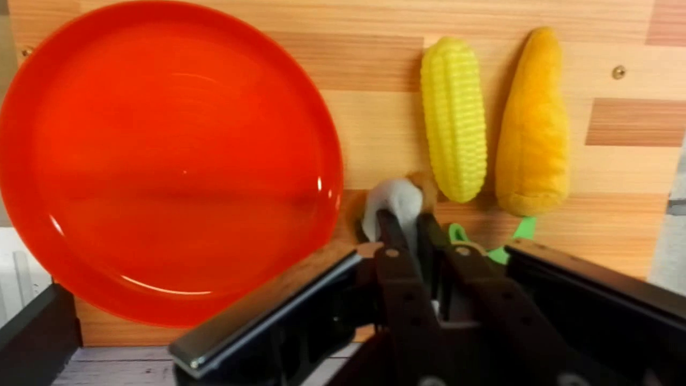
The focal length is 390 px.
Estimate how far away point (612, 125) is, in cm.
24.7
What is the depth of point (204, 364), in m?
0.08
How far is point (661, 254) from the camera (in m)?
0.28
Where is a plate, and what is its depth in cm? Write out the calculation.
Position in the image: (171, 134)
Edges: (22, 240), (303, 70)
Span in pixels = sqrt((303 - 22)^2 + (240 - 70)^2) = 328 px
Physical span ≈ 18.4 cm
Distance from the camera = focal length * physical span / span in pixels = 390 * 18.4 / 328 = 21.9 cm
